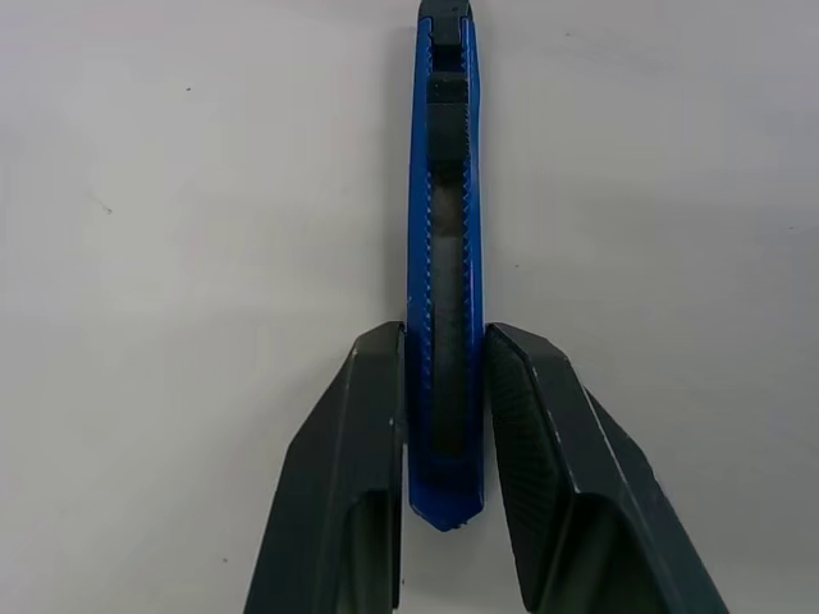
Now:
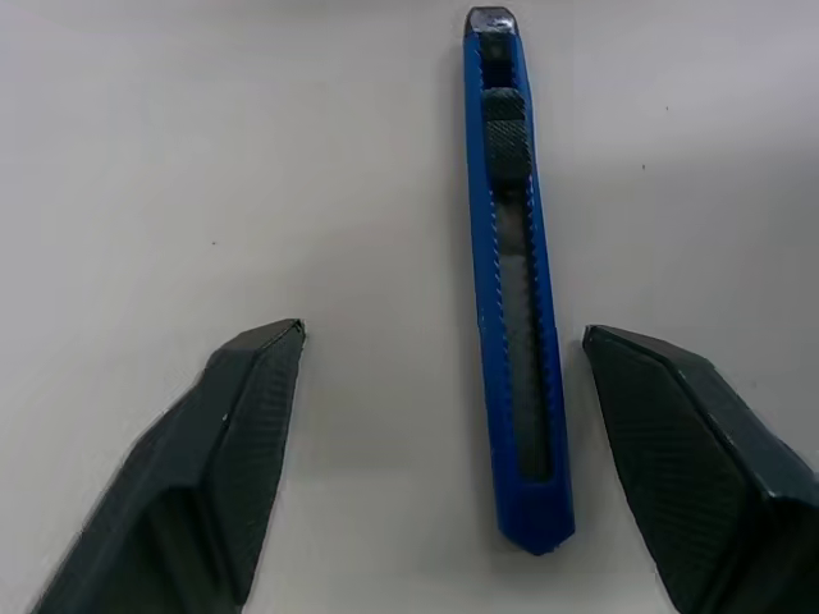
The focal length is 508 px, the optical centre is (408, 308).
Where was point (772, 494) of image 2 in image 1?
on the gripper
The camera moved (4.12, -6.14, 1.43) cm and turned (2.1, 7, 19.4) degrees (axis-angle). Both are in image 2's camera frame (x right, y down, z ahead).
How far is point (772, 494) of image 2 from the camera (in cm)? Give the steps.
Match in image 1: it moves with the camera, so can't triangulate
Estimated depth ≈ 5.6 cm
